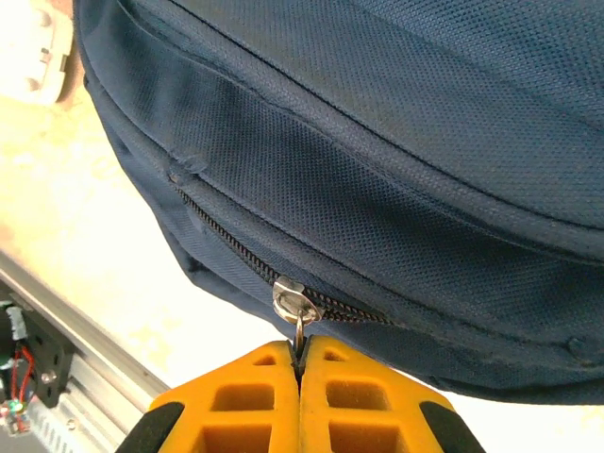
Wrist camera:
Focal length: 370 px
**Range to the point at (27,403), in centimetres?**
37.8 centimetres

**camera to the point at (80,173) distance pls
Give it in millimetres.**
349 millimetres

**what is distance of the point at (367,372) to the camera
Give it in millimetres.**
73 millimetres

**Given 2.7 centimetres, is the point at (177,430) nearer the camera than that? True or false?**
False

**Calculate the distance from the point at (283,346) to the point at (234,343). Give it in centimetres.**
18.2 centimetres

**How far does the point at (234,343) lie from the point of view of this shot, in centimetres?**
25.4 centimetres

